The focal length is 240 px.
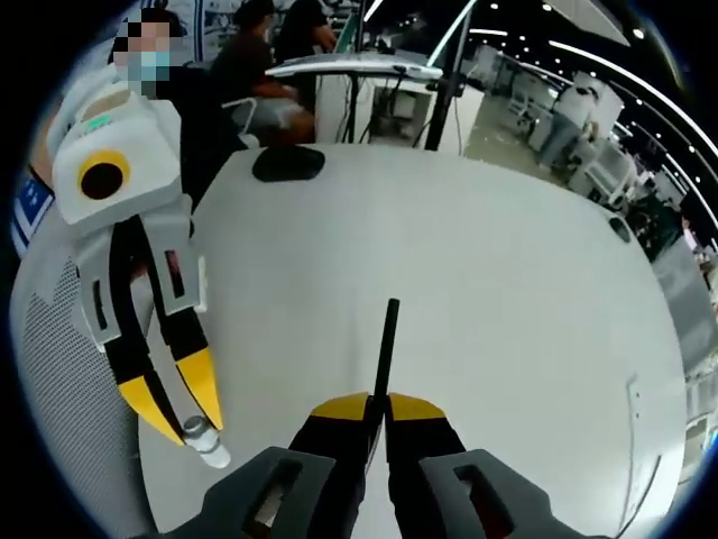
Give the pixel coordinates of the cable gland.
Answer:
(205, 439)

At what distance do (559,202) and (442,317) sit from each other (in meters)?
0.426

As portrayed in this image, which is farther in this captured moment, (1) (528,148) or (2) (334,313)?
(1) (528,148)

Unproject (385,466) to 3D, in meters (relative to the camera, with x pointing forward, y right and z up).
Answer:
(0.126, 0.011, -0.129)

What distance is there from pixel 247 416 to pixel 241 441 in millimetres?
22

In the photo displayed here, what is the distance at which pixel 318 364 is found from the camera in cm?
16.3

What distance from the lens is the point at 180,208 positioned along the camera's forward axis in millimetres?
94

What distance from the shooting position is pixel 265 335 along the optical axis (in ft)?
0.557

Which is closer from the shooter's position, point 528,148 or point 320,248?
point 320,248

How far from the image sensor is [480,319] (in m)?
0.197

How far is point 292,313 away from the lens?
0.183 m

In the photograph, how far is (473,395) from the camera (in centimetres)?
15.9

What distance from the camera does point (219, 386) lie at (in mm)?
141

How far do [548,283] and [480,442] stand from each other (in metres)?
0.205

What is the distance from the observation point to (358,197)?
26.9 cm

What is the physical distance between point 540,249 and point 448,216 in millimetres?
145

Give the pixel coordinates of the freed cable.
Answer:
(387, 337)

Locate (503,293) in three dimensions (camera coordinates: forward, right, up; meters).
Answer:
(0.216, 0.137, -0.015)

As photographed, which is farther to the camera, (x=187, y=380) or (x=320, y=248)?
(x=320, y=248)
